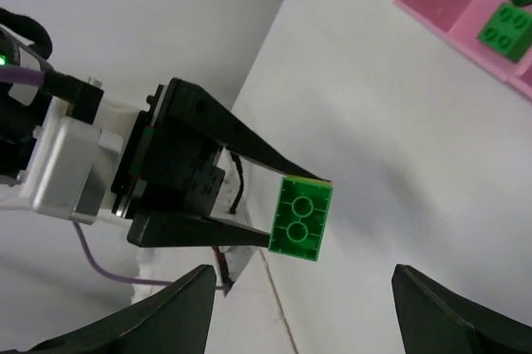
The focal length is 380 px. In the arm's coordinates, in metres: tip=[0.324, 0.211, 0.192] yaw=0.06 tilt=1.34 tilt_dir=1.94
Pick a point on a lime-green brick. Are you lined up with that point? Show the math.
Lime-green brick: pixel (302, 205)
Going straight down, the gripper lands at: (525, 303)
Error right in the picture ≈ -0.055 m
Error up in the picture ≈ 0.055 m
Picture right, in the arm's axes = (cos(yaw), sin(yaw)) = (cos(0.06), sin(0.06)) = (0.998, 0.060)
Picture up, in the arm's axes = (-sin(yaw), cos(yaw)) = (-0.060, 0.998)
Move = error right × picture right + error up × picture up = -0.055 × (0.998, 0.060) + 0.055 × (-0.060, 0.998) = (-0.058, 0.052) m
Goal = tip + move = (0.324, 0.211) + (-0.058, 0.052) = (0.266, 0.263) m
Distance to move = √((-0.058)² + 0.052²) = 0.078 m
Lined up (within 0.02 m)? 0.078 ≥ 0.02, so no
